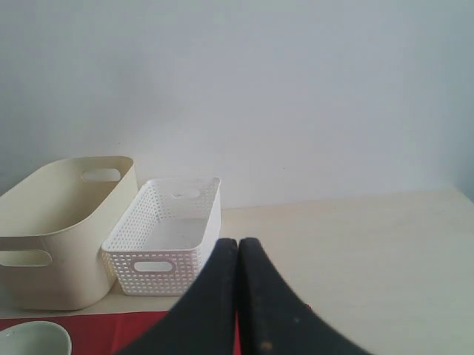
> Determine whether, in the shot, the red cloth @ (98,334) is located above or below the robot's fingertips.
below
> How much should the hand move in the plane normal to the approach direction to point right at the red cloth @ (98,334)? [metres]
0.175 left, 0.298 down
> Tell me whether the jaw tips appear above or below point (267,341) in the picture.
above
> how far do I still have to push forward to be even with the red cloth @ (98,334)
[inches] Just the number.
10.5
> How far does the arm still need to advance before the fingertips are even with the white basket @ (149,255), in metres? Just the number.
0.320
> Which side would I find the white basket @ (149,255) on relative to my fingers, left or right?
left
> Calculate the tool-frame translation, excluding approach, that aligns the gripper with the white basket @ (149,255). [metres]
0.114 left, 0.216 down
